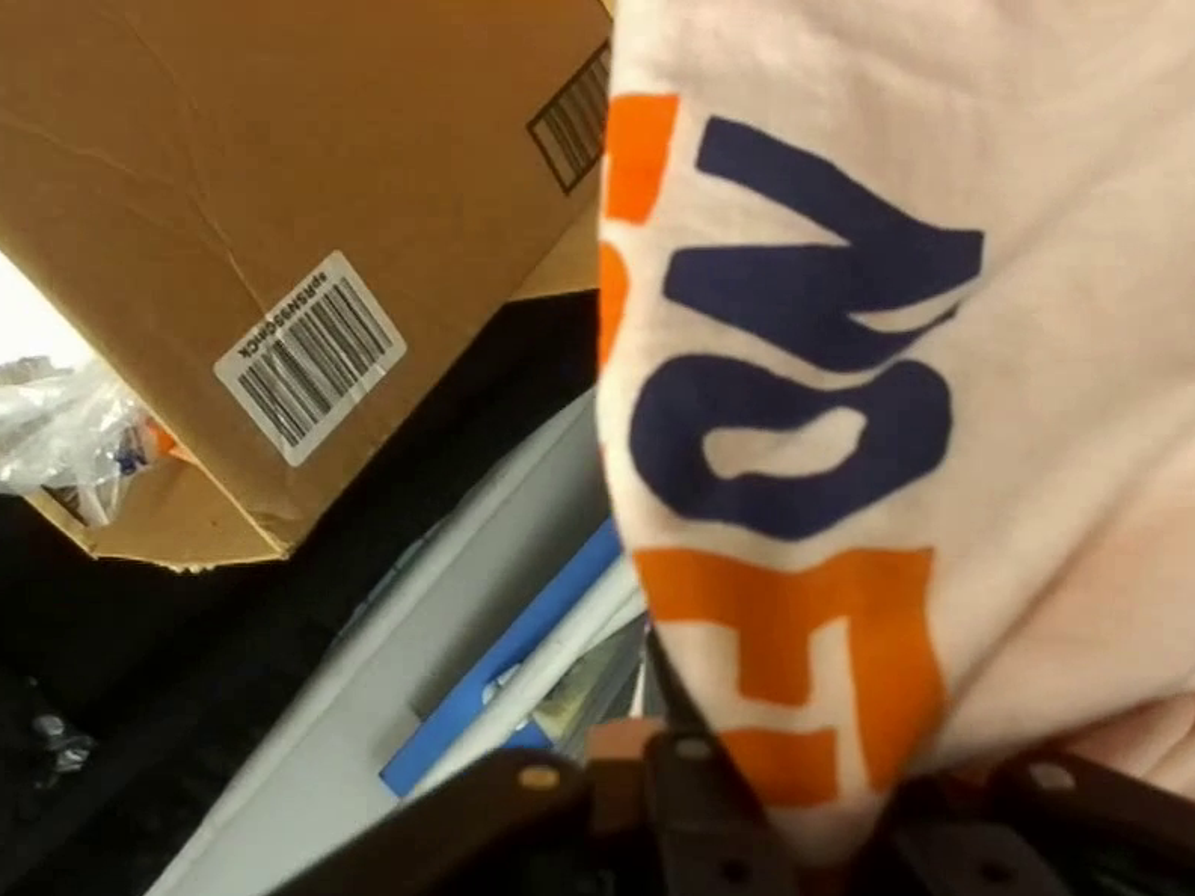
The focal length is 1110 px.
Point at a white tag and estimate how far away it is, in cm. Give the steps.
Location: (320, 352)
Endpoints: (270, 313), (357, 401)
Size in the image = sqrt((357 - 270)^2 + (401 - 313)^2) = 124 px
Physical size: about 4.9 cm
Distance = focal length * physical size / size in the image = 1110 * 4.9 / 124 = 43.9 cm
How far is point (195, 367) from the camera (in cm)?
41.3
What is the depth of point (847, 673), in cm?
11.9
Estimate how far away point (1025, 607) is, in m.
0.123
